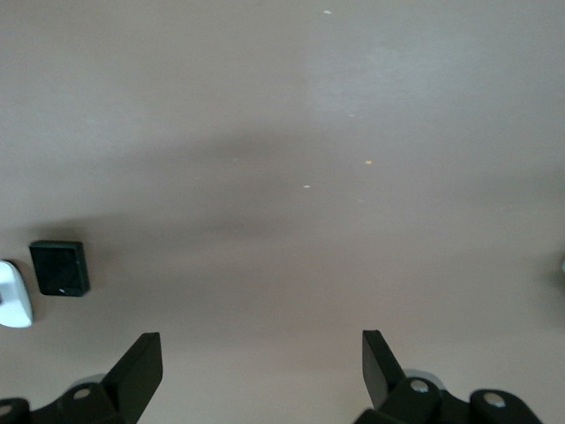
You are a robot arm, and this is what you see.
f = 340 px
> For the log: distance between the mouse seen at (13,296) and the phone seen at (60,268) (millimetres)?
106
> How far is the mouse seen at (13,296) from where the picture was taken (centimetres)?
51.8
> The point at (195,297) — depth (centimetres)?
50.3
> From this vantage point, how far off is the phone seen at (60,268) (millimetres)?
491
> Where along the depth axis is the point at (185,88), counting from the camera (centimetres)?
41.9
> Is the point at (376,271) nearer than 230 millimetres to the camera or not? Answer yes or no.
no
